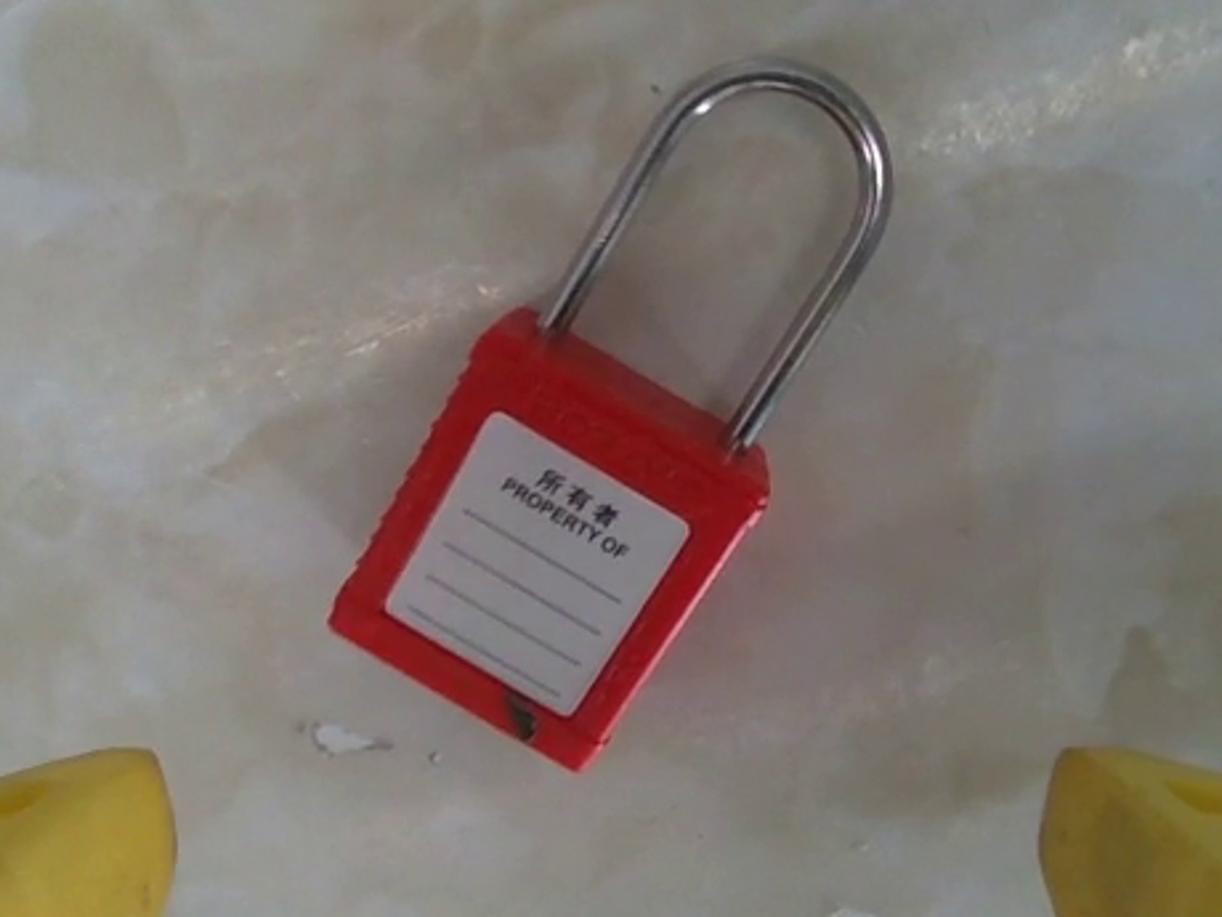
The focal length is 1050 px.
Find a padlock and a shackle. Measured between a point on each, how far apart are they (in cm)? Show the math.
Padlock: at (575, 503), depth ≈ 12.4 cm
Shackle: at (808, 83), depth ≈ 12.8 cm
Gap across the image ≈ 5.8 cm
Depth gap = 12.8 - 12.4 = 0.4 cm
Distance = √(gap across the image² + depth gap²) = √(5.8² + 0.4²) = 5.8 cm
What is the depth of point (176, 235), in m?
0.142
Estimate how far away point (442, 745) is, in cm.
15.6
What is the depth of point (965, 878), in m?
0.151
